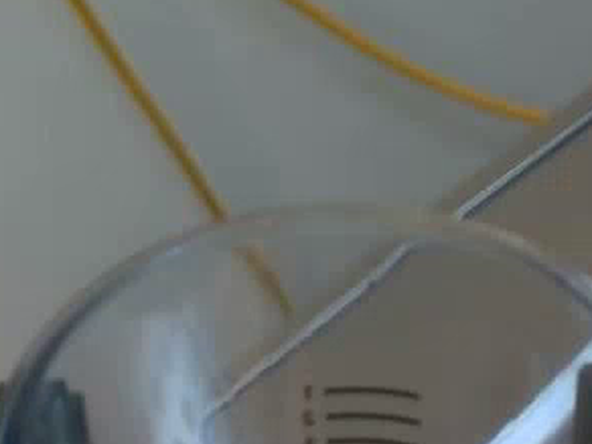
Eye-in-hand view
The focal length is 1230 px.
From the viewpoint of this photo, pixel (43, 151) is 98 centimeters away.
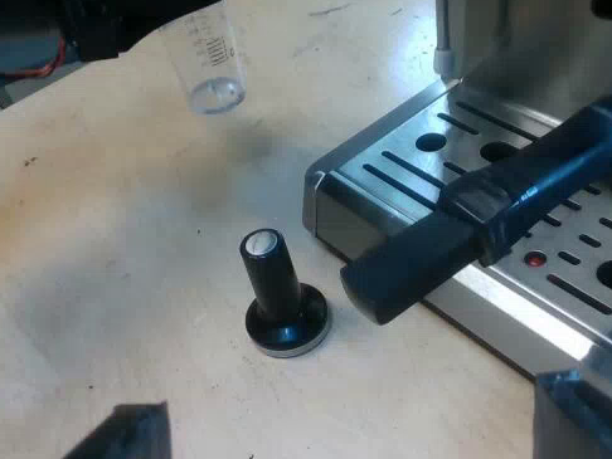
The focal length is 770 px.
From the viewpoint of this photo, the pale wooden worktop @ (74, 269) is 54 centimeters away.
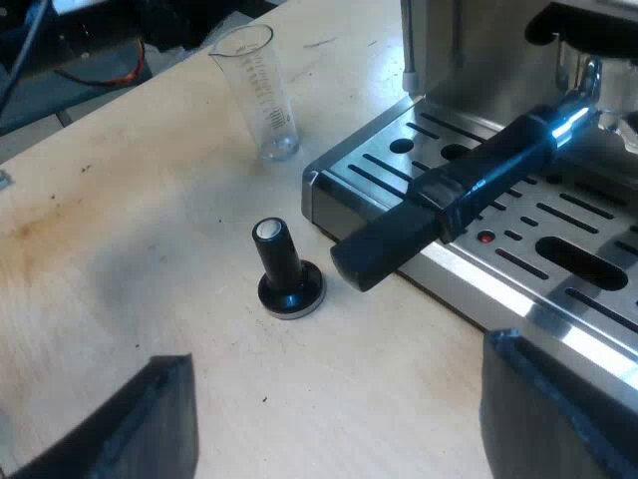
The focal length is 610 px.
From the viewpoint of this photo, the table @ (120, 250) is 54 centimeters away.
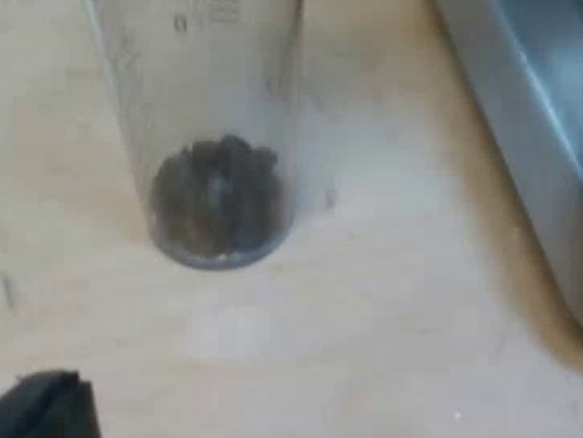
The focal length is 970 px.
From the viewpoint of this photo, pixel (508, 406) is 24 centimeters away.
